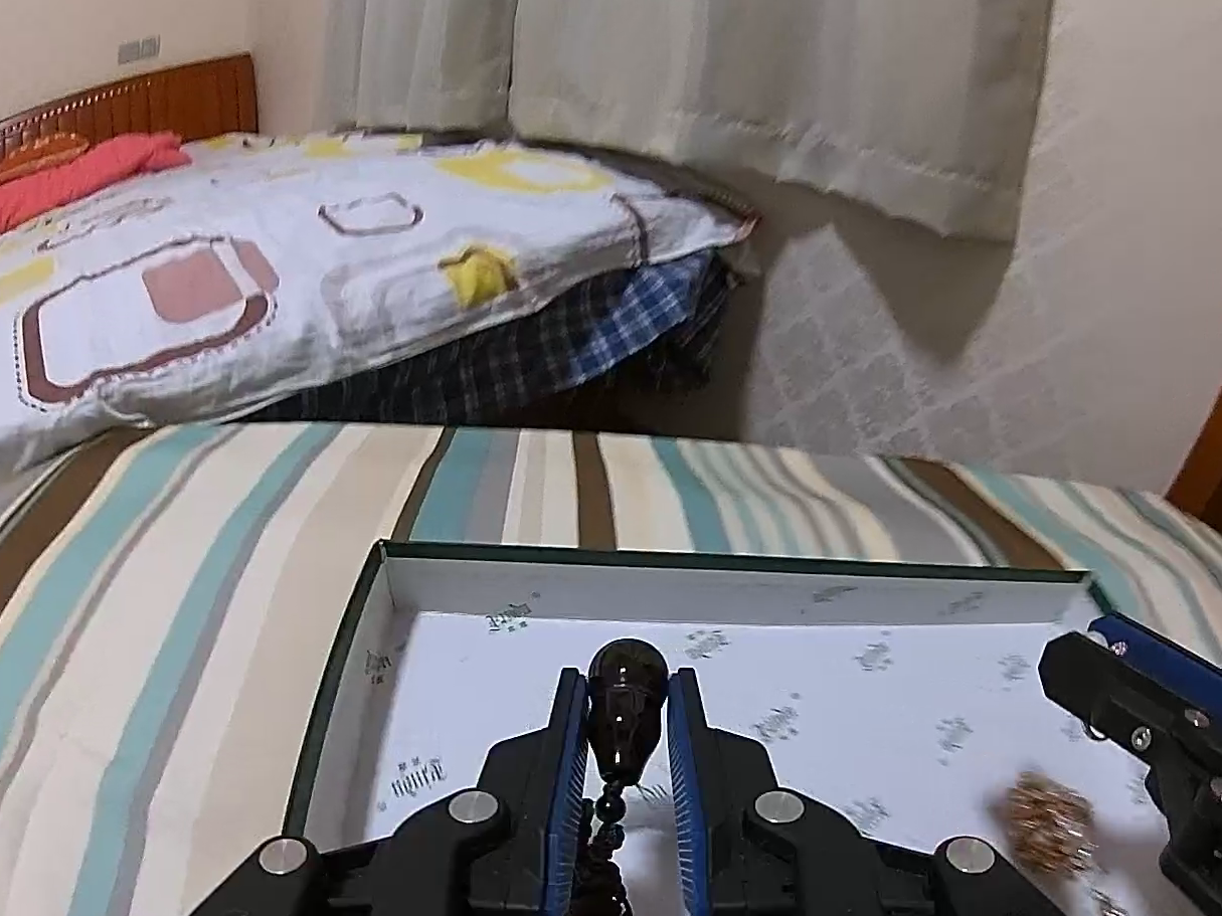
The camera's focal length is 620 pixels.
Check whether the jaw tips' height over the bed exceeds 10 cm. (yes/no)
No.

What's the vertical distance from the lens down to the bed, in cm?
About 18.2 cm.

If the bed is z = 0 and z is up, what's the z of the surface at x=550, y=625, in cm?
About 0.0 cm.

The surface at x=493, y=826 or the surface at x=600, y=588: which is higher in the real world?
The surface at x=493, y=826.

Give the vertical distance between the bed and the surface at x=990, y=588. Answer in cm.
About 1.9 cm.

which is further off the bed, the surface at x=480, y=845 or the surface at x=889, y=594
The surface at x=480, y=845.

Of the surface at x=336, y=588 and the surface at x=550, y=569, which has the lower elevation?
The surface at x=336, y=588.

